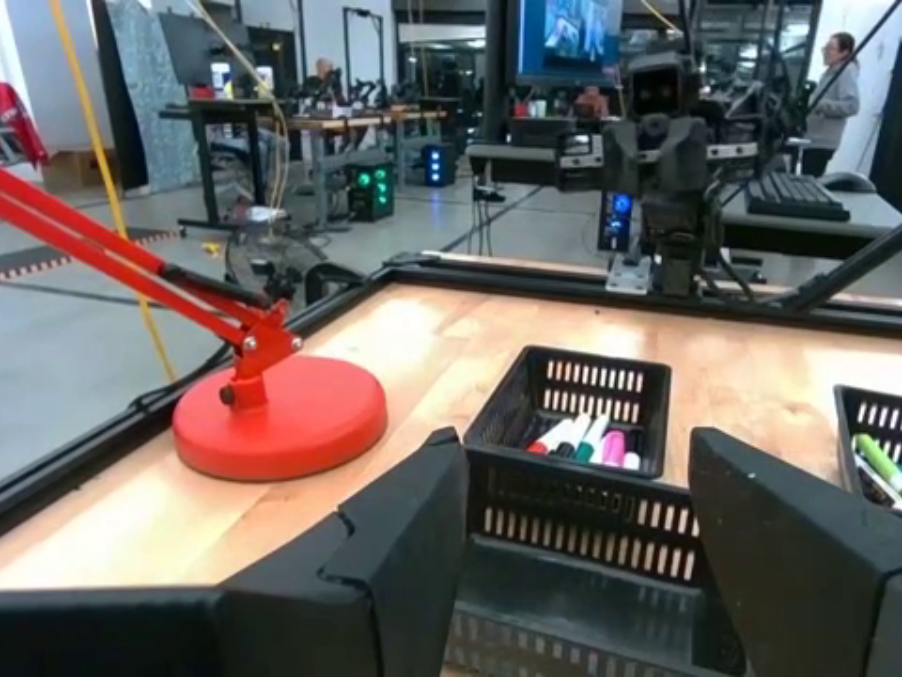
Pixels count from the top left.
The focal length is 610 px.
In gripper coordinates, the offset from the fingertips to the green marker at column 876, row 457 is 22.4 centimetres right, 14.8 centimetres down and 25.0 centimetres forward.
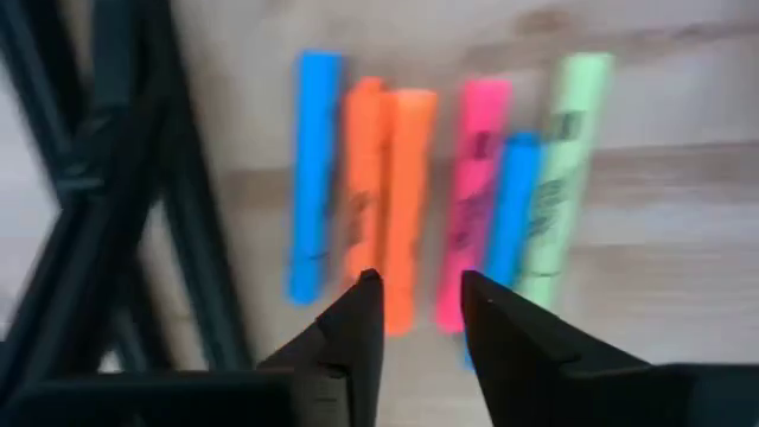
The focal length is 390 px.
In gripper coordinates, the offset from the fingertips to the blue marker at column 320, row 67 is 3.7 centimetres left, 6.0 centimetres up and 7.7 centimetres forward.
